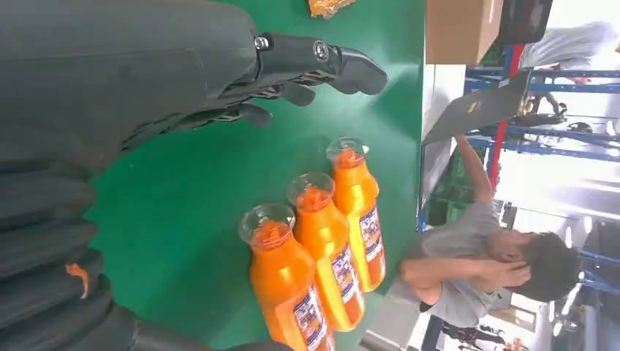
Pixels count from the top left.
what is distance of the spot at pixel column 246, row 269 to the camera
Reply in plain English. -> In camera coordinates, the spot at pixel column 246, row 269 has a depth of 372 millimeters.
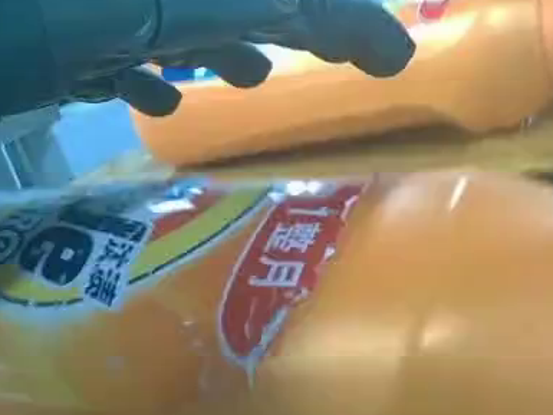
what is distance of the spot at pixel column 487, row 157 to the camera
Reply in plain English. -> In camera coordinates, the spot at pixel column 487, row 157 has a depth of 288 millimeters.
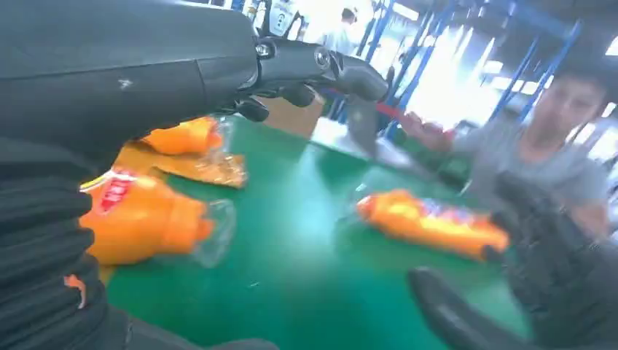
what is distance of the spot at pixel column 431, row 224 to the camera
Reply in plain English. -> In camera coordinates, the spot at pixel column 431, row 224 has a depth of 510 millimeters.
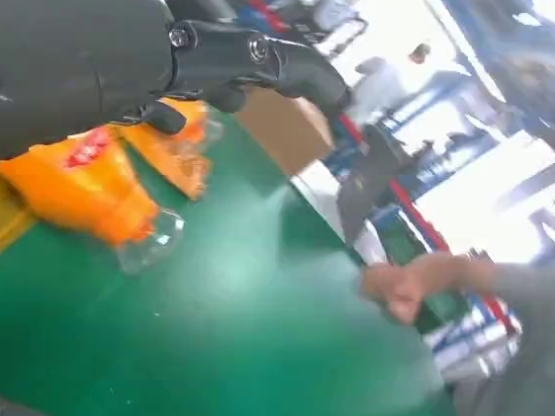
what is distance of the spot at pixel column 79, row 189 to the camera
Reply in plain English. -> In camera coordinates, the spot at pixel column 79, row 189 has a depth of 276 millimeters.
